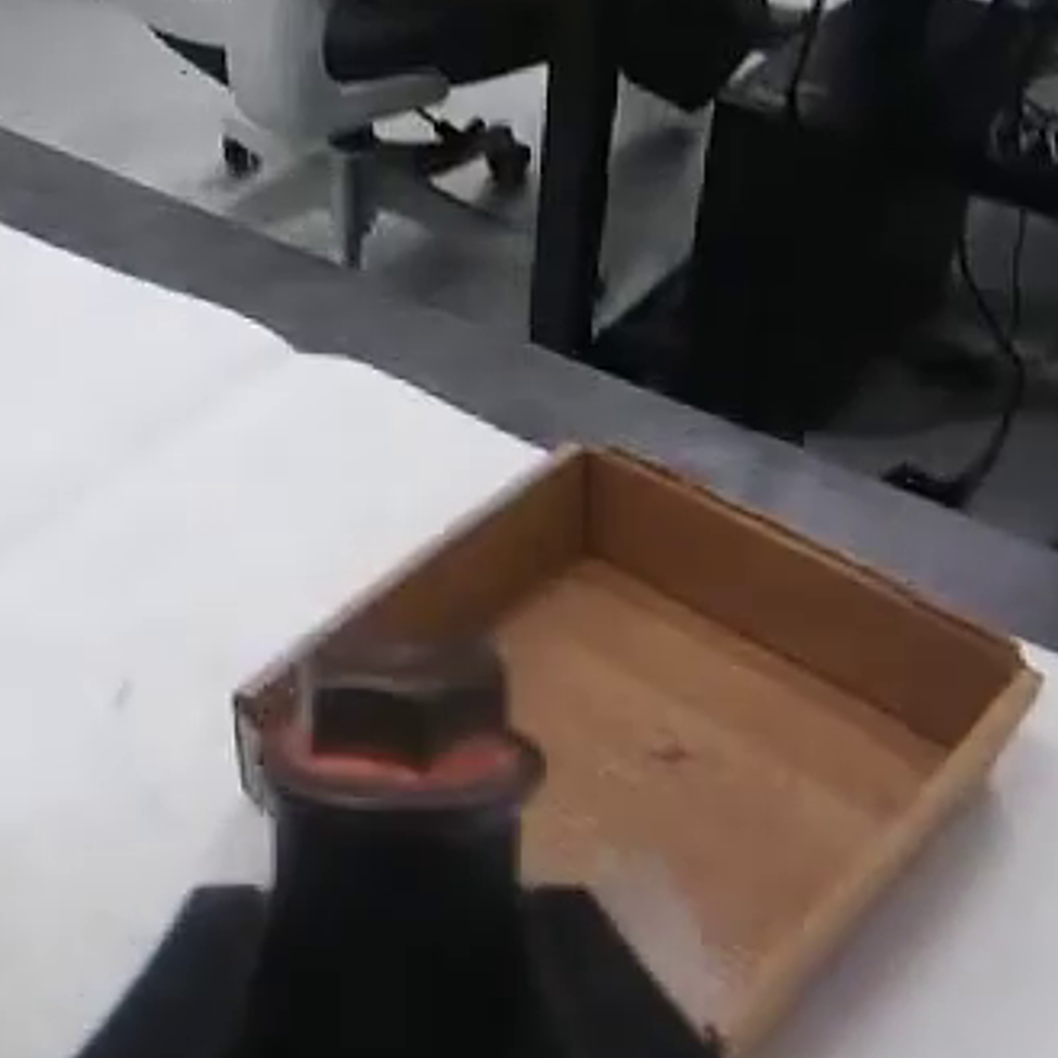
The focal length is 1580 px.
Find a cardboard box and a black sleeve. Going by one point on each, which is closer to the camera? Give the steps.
Cardboard box: at (731, 709), depth ~ 46.3 cm
Black sleeve: at (387, 930), depth ~ 10.3 cm
Compare the depths: 10.3 < 46.3
Closer: black sleeve
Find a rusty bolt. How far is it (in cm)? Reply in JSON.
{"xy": [387, 715], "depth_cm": 10.6}
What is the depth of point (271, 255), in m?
0.667
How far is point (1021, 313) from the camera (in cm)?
192.5
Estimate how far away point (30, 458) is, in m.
0.553
